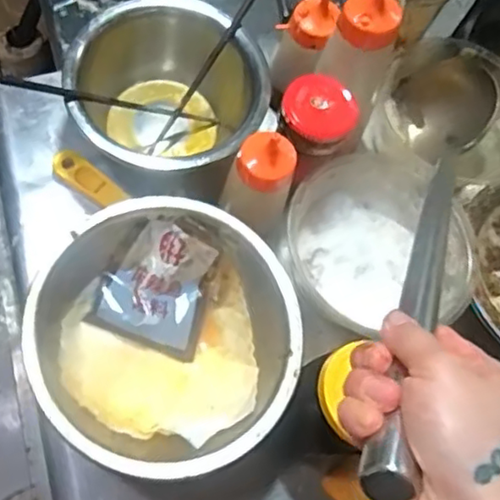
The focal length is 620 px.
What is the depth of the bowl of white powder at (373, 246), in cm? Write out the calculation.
Endpoints: (285, 245), (473, 245)
True size ≈ 17.5 cm
Size in the image = 473 - 285 = 188 px
Depth = focal length × true size / size in the image = 620 × 17.5 / 188 = 57.7 cm
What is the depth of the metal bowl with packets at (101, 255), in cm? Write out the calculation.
Endpoints: (161, 197), (161, 482)
True size ≈ 24.3 cm
Size in the image = 482 - 197 = 285 px
Depth = focal length × true size / size in the image = 620 × 24.3 / 285 = 52.9 cm
